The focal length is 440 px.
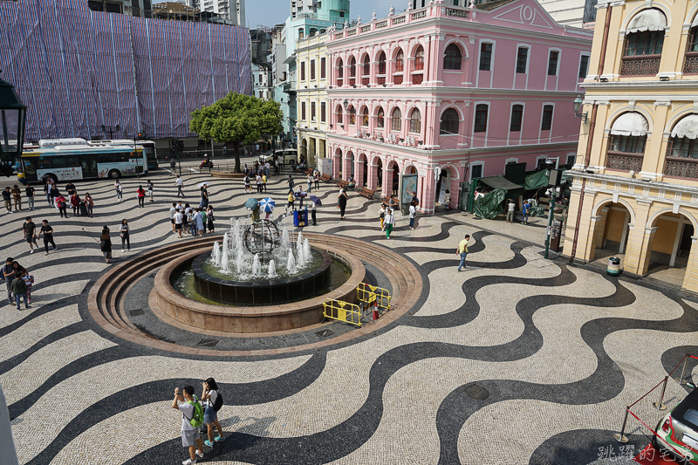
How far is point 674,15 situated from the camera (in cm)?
1642

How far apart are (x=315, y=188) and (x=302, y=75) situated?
53.1ft

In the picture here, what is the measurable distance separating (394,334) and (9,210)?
1055 inches

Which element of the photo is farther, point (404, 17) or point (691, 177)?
point (404, 17)

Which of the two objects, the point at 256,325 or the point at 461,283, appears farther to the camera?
the point at 461,283

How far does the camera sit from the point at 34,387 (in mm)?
10797

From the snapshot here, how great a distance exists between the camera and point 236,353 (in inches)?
500

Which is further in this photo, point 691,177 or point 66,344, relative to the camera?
point 691,177

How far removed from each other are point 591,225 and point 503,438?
13773mm

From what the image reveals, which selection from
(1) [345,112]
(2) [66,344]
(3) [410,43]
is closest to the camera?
(2) [66,344]

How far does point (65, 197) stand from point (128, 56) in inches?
1059

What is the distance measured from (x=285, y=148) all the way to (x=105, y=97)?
22346mm

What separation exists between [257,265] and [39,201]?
890 inches

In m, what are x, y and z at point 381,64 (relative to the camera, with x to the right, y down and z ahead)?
(2.43, -12.43, 32.69)

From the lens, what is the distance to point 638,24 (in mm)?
17406

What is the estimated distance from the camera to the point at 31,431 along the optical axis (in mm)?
9289

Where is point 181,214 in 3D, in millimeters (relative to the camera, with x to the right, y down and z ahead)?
(-8748, -954, 22938)

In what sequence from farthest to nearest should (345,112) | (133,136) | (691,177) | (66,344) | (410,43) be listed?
1. (133,136)
2. (345,112)
3. (410,43)
4. (691,177)
5. (66,344)

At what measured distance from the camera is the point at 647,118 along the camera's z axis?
694 inches

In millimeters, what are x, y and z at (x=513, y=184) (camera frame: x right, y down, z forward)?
(11286, -3293, 30219)

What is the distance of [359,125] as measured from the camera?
1420 inches

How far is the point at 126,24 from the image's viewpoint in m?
49.9

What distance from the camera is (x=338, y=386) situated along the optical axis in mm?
11070
